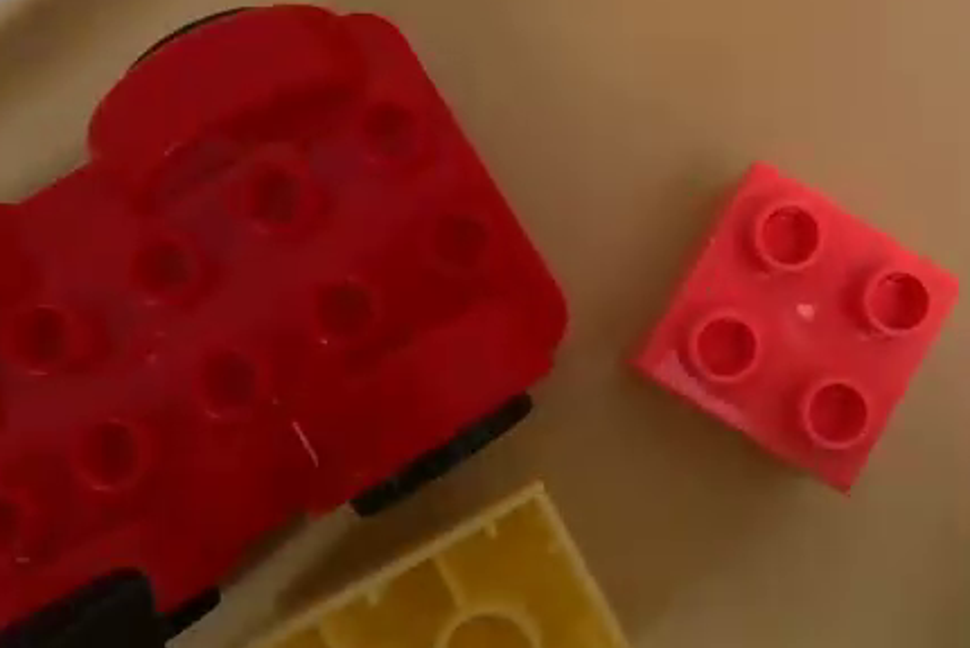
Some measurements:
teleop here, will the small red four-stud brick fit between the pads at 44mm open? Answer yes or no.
Yes
